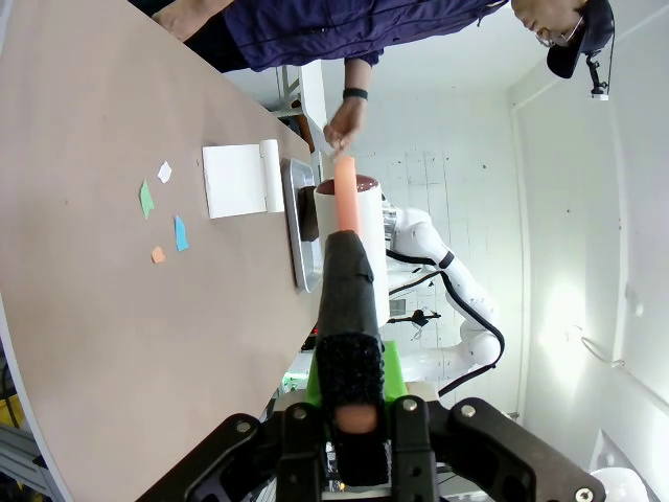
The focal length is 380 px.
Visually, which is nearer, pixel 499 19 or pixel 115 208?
pixel 115 208

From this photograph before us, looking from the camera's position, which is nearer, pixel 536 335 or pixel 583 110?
pixel 583 110

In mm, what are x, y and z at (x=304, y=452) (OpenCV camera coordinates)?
(-9, 46, 87)

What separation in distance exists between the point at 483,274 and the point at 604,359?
179.3 centimetres

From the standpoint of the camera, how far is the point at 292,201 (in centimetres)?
93.7

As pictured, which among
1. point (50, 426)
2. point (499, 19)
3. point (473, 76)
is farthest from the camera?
point (473, 76)

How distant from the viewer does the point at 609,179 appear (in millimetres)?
2182

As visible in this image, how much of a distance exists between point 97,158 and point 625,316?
2.886 m

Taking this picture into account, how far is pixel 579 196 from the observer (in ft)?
8.693

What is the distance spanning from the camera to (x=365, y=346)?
101 mm

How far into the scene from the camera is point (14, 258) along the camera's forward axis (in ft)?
0.605

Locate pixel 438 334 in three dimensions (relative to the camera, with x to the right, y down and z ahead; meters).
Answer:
(0.954, 0.630, 3.610)

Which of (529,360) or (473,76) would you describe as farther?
(529,360)

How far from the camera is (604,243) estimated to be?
2.349m

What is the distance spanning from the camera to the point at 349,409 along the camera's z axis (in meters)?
0.102

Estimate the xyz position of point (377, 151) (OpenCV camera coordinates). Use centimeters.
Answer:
(39.8, -132.1, 402.8)

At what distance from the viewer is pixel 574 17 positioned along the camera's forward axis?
1.829ft

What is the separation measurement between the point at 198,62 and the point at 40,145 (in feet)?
1.091

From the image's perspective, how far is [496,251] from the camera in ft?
12.864

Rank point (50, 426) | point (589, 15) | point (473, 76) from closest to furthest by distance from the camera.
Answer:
point (50, 426), point (589, 15), point (473, 76)

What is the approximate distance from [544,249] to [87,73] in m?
3.894

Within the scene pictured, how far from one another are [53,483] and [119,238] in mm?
222

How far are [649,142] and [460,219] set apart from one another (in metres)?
2.370
